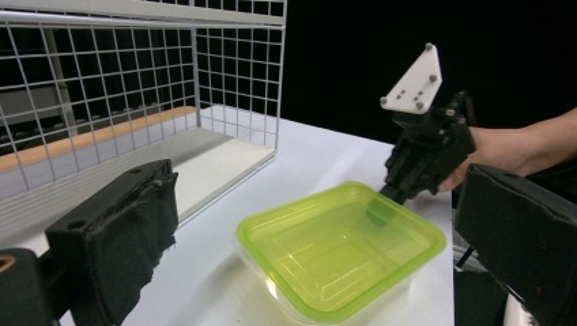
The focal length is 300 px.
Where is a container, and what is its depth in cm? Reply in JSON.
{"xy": [334, 245], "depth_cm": 28.2}
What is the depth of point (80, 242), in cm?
5.4
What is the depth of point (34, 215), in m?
0.27
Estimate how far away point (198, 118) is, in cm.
51.4
